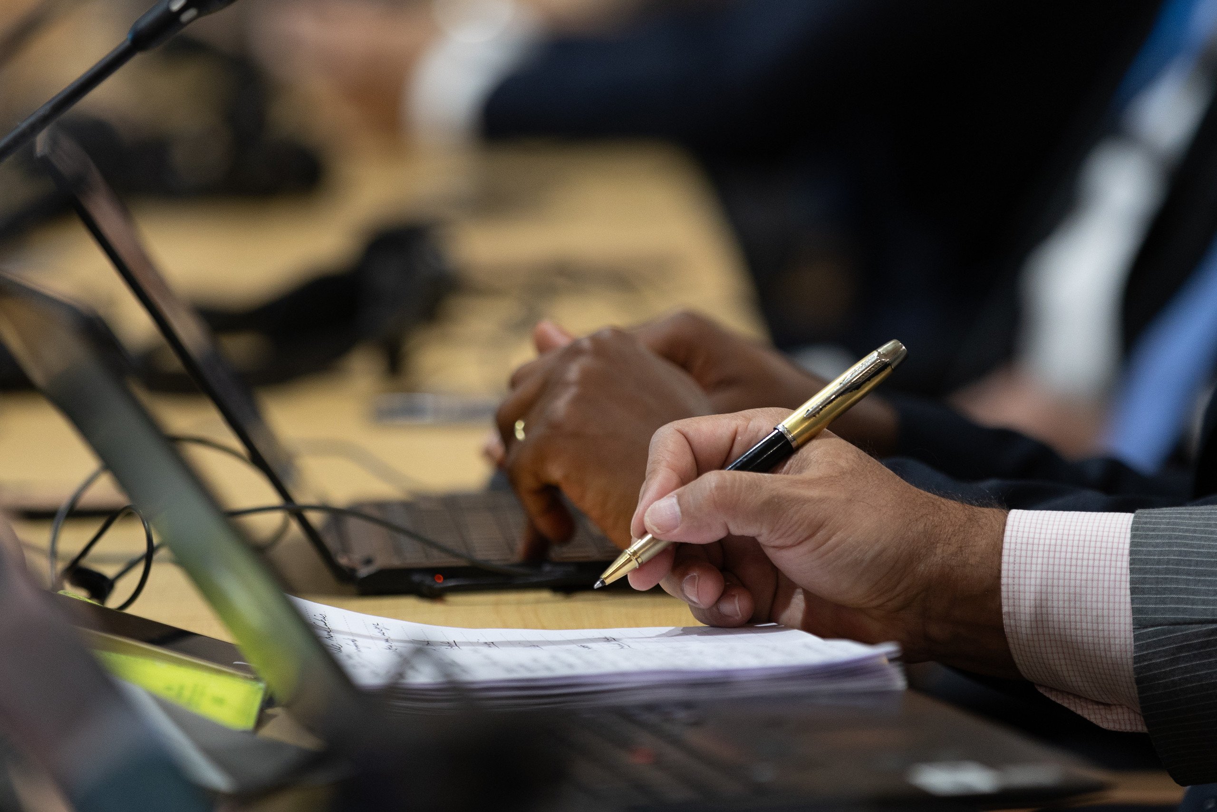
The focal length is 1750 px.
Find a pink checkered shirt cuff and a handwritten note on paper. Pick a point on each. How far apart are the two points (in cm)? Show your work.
Pink checkered shirt cuff: pixel (1072, 610), depth ≈ 69.9 cm
Handwritten note on paper: pixel (585, 658), depth ≈ 67.5 cm
Gap across the image ≈ 19.4 cm
Depth gap = 69.9 − 67.5 = 2.4 cm
Total distance = √(gap across the image² + depth gap²) = √(19.4² + 2.4²) = 19.5 cm
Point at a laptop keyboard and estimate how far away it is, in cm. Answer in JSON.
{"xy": [457, 532], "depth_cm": 85.2}
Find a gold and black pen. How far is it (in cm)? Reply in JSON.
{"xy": [785, 438], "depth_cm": 69.8}
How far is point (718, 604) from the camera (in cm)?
72.2
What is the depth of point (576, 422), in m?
0.794
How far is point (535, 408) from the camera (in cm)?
81.7
